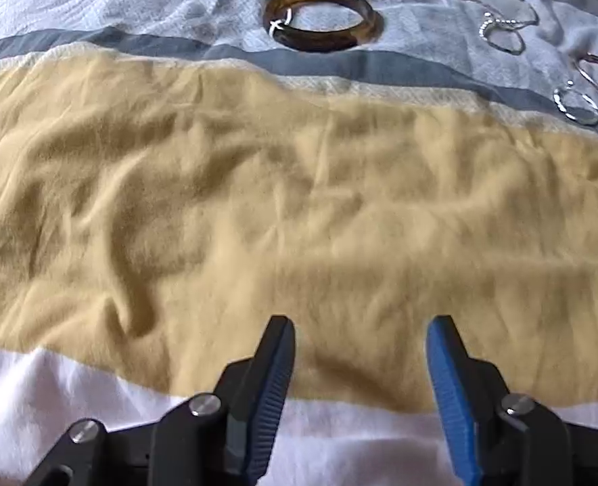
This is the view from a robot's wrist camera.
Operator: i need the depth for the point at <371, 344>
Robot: 5.7 inches
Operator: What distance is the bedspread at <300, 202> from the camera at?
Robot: 6.9 inches
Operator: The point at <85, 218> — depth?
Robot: 6.4 inches
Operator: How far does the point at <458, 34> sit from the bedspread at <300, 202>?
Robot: 7.4 inches
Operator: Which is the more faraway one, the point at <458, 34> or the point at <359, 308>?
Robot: The point at <458, 34>
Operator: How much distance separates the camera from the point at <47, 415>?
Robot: 5.0 inches
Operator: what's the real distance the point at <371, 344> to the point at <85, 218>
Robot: 5.1 inches
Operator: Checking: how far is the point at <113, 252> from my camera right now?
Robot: 6.2 inches
